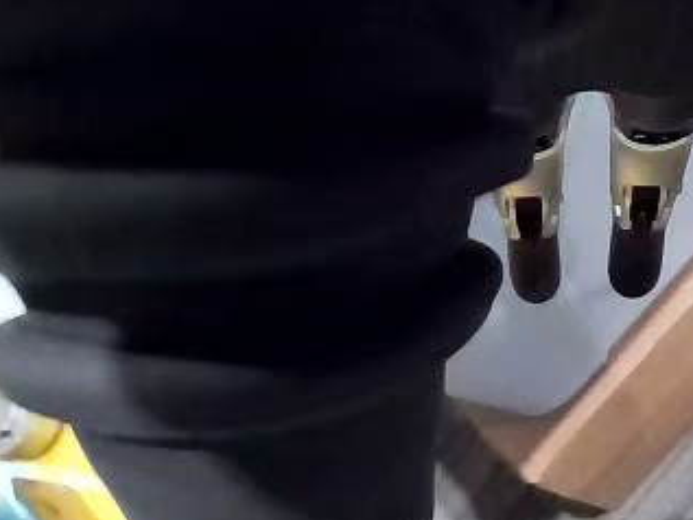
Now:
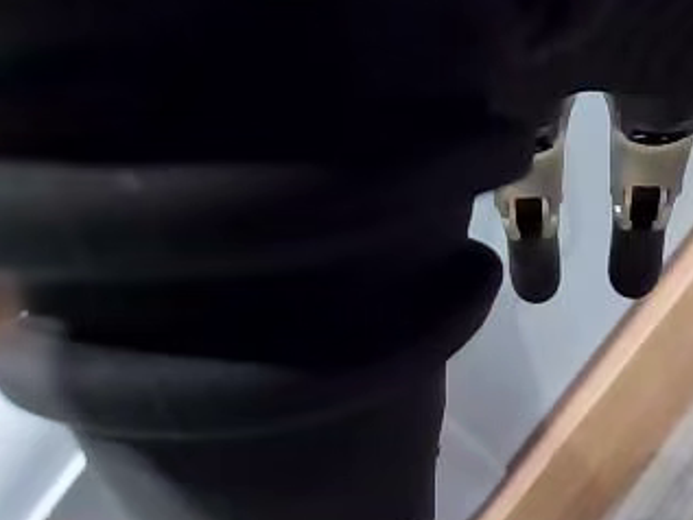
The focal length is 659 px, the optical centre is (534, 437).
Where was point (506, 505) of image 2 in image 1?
[605, 392]
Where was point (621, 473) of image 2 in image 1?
out of view
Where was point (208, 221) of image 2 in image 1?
on the gripper
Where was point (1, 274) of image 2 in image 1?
on the gripper
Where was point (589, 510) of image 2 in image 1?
[679, 417]
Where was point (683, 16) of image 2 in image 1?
on the gripper
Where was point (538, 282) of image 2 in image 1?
on the gripper
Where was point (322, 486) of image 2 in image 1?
on the gripper
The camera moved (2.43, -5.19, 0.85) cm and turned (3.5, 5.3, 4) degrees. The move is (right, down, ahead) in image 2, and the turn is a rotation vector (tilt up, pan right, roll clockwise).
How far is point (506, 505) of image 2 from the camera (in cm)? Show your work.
Match in image 1: (605, 392)
Lens distortion: small
With the camera's turn undone = (605, 392) rotated by (-3.5, -5.3, -4) degrees = (542, 430)
Shift in y = 430 − 505 = -75 px
Pixels from centre = 430 − 437 = -7 px
Depth = (focal length × move down − pixels from centre × move ahead) / shift = (659 × (-5.19) − (-7) × 0.85) / (-75) = (-3420.21 − (-5.95)) / (-75) = -3414.26 / (-75) = 45.5 cm
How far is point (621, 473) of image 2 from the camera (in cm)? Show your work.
Match in image 1: out of view, so can't triangulate
Depth ≈ 56.7 cm
